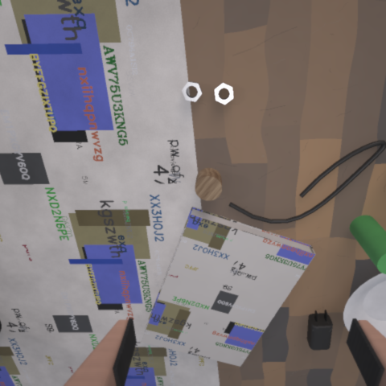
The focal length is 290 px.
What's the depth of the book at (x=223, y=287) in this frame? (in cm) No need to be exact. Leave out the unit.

35

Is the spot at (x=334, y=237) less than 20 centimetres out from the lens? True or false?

False.

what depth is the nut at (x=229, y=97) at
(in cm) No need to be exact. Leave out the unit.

26

